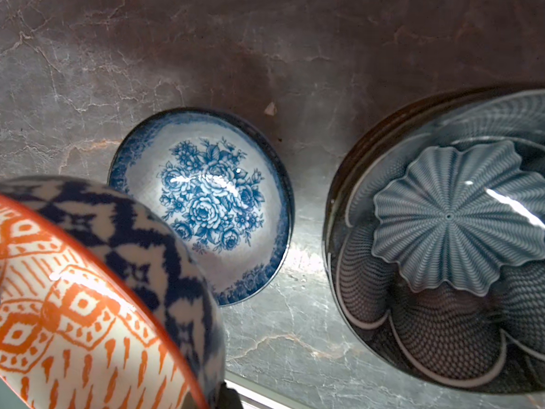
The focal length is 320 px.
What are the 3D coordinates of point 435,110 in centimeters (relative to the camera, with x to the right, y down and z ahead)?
(5.6, -3.1, 13.0)

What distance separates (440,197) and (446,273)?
1.47 inches

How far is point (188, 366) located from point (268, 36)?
0.682ft

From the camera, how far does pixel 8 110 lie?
26.2 centimetres

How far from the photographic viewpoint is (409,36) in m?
0.21

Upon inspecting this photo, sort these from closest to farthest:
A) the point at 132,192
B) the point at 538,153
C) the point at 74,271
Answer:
the point at 74,271 < the point at 538,153 < the point at 132,192

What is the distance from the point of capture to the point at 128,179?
0.643 ft

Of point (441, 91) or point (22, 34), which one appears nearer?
point (441, 91)

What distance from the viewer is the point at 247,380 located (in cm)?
30.6

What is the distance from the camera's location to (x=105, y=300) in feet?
0.43

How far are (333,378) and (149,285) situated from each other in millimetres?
267

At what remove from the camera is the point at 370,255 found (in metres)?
0.17

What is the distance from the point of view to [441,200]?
0.575ft

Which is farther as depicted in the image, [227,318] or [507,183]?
[227,318]

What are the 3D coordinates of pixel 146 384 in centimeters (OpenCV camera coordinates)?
(-5.7, 7.5, 12.9)

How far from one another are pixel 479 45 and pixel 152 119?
189 millimetres

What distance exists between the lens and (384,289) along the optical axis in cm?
17.5

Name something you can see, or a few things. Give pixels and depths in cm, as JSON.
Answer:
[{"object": "orange-white bowl", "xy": [80, 324], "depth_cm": 13.1}, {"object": "blue-white floral bowl", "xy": [202, 197], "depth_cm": 23.2}, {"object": "dark scalloped flower bowl", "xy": [494, 235], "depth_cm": 17.6}]
